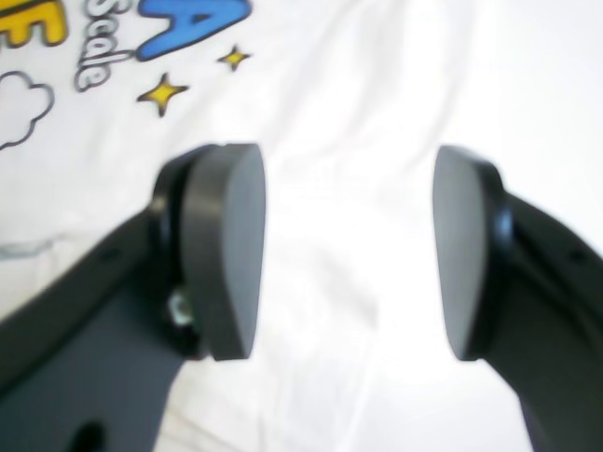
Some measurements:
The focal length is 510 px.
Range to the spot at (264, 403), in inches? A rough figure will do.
8 inches
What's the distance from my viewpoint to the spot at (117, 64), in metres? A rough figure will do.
0.30 metres
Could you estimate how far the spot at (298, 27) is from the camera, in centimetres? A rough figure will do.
27 centimetres
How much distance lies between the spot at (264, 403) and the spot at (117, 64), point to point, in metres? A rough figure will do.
0.21 metres
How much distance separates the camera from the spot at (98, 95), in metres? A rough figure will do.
0.30 metres
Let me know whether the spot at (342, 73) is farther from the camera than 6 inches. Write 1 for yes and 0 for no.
1
